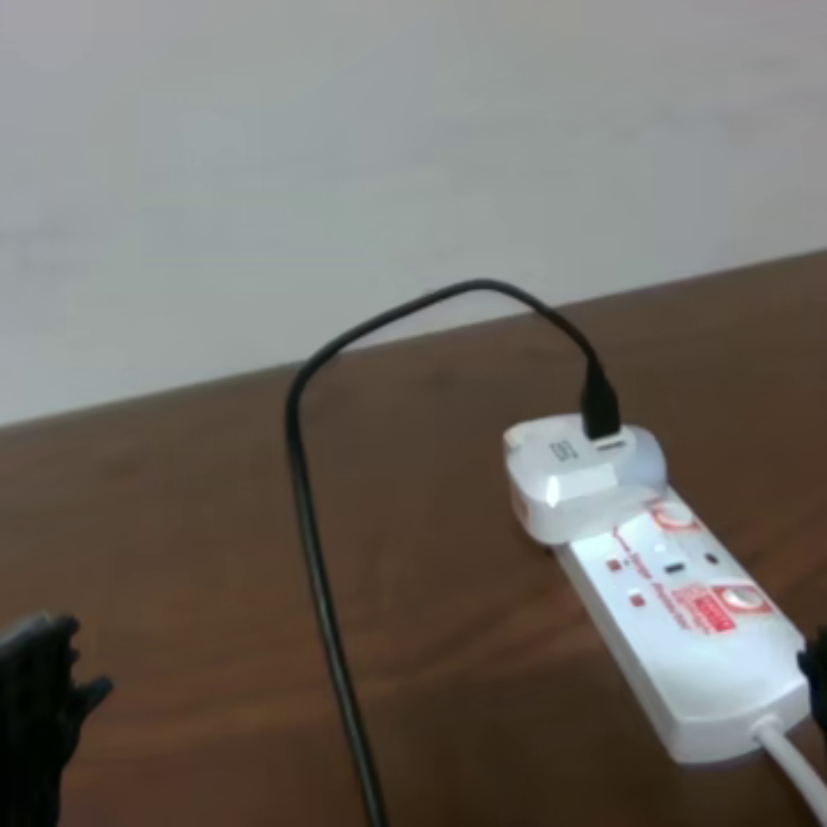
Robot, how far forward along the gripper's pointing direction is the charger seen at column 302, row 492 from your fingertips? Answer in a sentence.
Measured along the approach axis, the fingertips are short of the charger seen at column 302, row 492 by 312 mm.
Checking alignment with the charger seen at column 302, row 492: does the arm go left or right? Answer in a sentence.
The lateral correction needed for the charger seen at column 302, row 492 is to the left.
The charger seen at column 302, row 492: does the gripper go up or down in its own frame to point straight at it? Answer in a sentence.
For pointing at the charger seen at column 302, row 492, the required vertical shift in the gripper frame is down.
